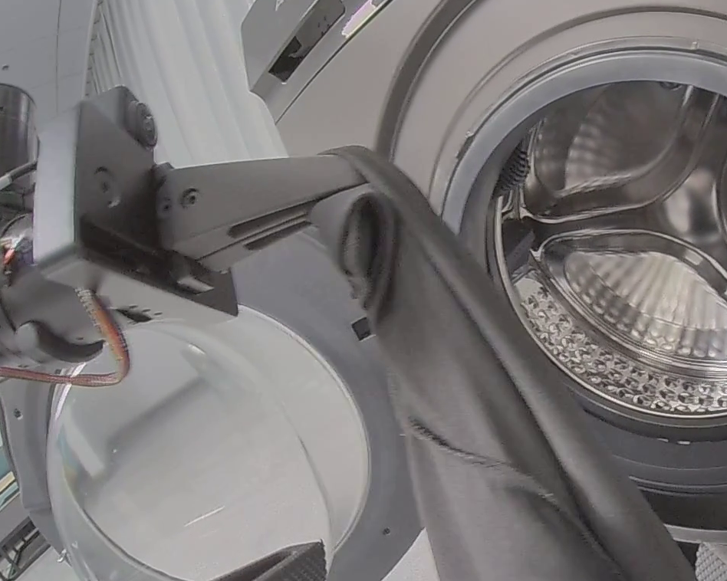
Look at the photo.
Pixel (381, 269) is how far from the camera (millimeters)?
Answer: 137 mm
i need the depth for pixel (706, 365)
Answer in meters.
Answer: 0.403 m
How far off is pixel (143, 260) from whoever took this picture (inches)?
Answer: 5.2 in
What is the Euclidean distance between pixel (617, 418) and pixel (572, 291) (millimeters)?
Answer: 285 mm
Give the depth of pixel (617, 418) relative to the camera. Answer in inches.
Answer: 12.5 in
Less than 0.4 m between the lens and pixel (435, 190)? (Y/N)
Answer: Y
